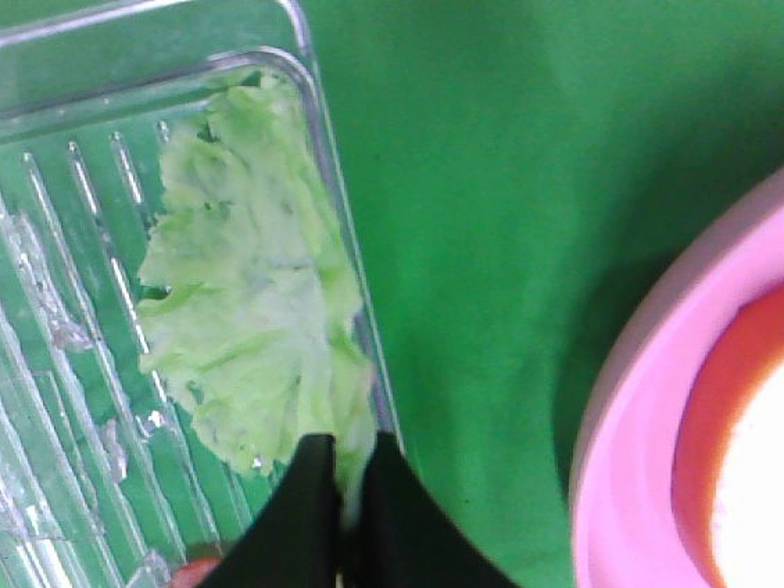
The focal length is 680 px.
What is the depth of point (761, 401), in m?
0.162
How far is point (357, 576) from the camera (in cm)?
10.7
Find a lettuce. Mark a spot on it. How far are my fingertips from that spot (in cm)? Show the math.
Where the fingertips would meet: at (341, 482), depth ≈ 12.1 cm
Lettuce: at (253, 304), depth ≈ 17.1 cm
Forward = object depth - fingertip depth = 17.1 - 12.1 = 5.0 cm
Right of the fingertips ≈ -2.2 cm
Down from the fingertips ≈ -3.1 cm
Distance = √(forward² + right² + down²) = √(5.0² + (-2.2)² + (-3.1)²) = 6.3 cm
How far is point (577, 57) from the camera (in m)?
0.155
